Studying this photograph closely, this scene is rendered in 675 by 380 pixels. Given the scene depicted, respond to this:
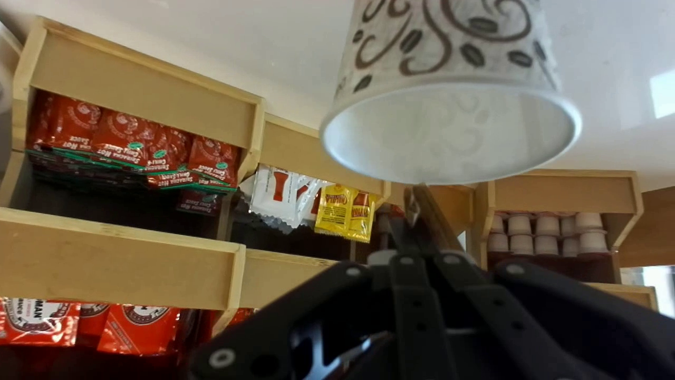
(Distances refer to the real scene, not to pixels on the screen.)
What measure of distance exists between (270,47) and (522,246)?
400 millimetres

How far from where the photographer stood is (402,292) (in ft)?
0.33

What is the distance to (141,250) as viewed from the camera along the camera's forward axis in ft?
0.87

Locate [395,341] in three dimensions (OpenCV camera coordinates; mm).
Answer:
(12, 33, 85)

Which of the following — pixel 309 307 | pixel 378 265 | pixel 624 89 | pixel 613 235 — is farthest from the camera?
pixel 613 235

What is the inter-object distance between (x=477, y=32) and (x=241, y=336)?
101 millimetres

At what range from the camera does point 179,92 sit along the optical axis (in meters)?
0.30

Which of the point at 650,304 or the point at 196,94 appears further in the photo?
the point at 650,304

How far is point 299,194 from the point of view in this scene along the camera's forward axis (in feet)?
1.22

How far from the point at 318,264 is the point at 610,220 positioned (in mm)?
367

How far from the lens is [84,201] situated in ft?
1.21

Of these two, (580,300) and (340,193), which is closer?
(580,300)

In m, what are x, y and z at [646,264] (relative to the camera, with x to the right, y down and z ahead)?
(0.376, 0.089, 0.477)

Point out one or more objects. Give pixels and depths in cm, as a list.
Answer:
- sachet (434, 216): 15.6 cm

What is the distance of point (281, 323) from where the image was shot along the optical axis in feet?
0.31

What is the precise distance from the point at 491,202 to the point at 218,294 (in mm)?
317

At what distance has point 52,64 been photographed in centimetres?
26.2

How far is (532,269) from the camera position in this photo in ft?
0.39
